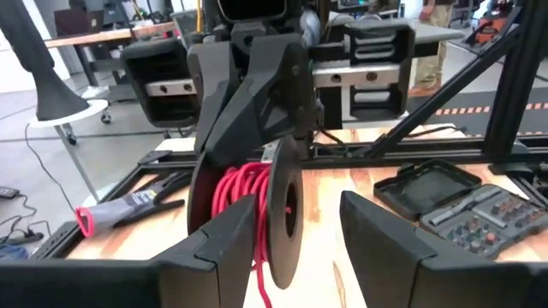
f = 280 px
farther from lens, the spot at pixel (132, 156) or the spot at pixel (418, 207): The spot at pixel (132, 156)
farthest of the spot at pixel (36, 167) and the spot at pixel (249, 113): The spot at pixel (36, 167)
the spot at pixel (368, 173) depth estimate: 0.546 meters
